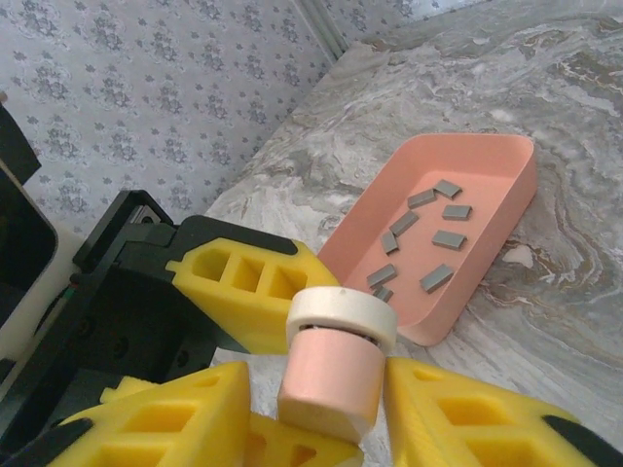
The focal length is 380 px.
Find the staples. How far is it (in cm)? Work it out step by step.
Position in the image: (453, 240)
Edge pixels: (434, 236), (461, 243)
Apparent size = √((461 - 434)² + (243 - 236)²) = 28 px
Actual size ≈ 2.4 cm
Depth = focal length × actual size / apparent size = 380 × 2.4 / 28 = 32.6 cm
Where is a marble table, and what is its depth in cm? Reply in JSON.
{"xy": [545, 68], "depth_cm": 39.3}
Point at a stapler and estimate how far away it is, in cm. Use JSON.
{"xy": [336, 374], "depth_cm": 7.8}
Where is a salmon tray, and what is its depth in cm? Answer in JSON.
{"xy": [506, 157], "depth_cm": 31.3}
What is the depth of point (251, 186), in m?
0.63
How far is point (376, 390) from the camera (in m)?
0.08
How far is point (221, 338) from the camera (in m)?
0.15
